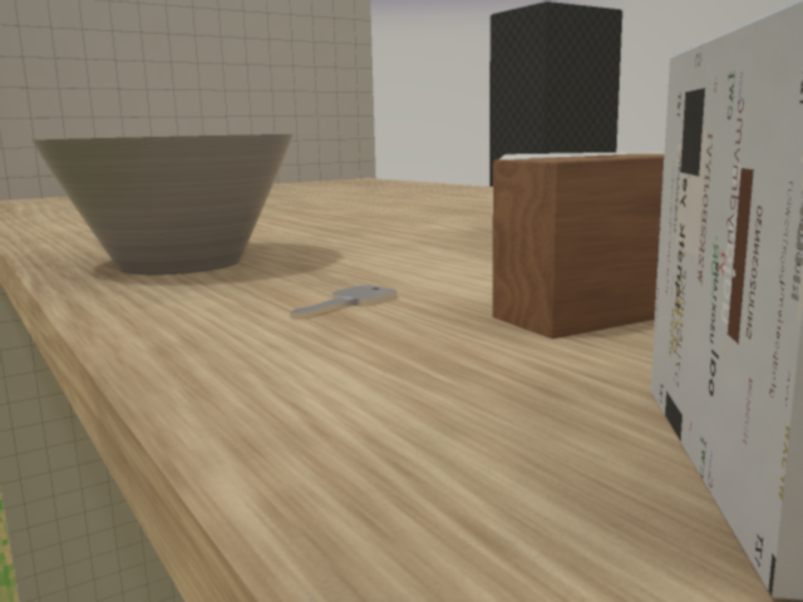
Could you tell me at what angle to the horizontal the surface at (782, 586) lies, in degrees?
90
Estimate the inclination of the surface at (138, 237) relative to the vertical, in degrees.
27
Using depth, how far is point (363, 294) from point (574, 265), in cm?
9
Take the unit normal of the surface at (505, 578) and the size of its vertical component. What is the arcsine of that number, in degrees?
90
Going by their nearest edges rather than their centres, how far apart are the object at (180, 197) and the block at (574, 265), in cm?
14
